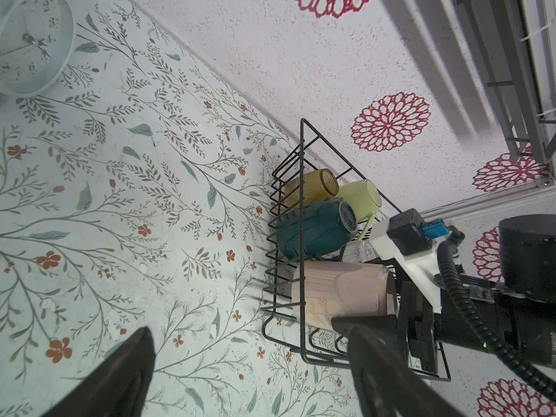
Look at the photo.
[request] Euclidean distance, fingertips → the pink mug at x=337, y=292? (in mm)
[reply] 200 mm away.
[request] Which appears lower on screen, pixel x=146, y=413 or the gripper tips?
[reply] Pixel x=146, y=413 is lower in the photo.
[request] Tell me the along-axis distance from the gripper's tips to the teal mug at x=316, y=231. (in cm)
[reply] About 22 cm along the axis.
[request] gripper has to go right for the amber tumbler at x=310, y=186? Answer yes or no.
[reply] Yes.
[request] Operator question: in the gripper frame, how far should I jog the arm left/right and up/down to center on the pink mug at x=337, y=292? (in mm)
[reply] To center the pink mug at x=337, y=292 on the tool axis, the gripper moves 91 mm right and 116 mm down.
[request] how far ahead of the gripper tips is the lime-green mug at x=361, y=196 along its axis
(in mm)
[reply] 338 mm or so.
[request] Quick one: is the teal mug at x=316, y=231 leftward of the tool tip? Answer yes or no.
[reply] No.
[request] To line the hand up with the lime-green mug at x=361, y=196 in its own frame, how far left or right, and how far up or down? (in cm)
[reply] The gripper should go 20 cm right and 9 cm down.
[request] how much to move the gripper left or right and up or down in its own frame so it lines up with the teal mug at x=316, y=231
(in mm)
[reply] In the tool frame, pointing the fingers straight at the teal mug at x=316, y=231 calls for a shift of 84 mm right and 94 mm down.
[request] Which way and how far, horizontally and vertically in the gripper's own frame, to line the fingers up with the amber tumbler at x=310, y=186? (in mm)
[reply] To center the amber tumbler at x=310, y=186 on the tool axis, the gripper moves 90 mm right and 65 mm down.
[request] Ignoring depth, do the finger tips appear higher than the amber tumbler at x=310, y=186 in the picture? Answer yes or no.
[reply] No.
